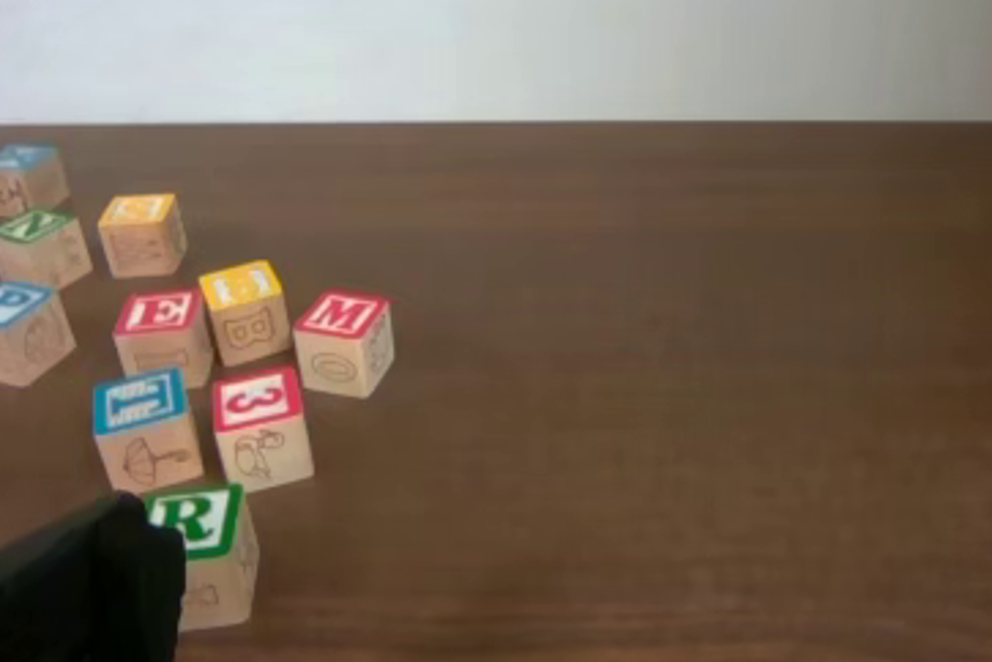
**How far forward is the blue-printed cube at x=6, y=324, measured from the fingertips along where the gripper points? Give it in cm. Roughly is fine. Return JSON.**
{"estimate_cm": 24}

**What's the horizontal offset of the blue-printed cube at x=6, y=324 from the tool tip in this view? Give it in cm. Roughly is fine. Return JSON. Positive means right.**
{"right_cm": -24}

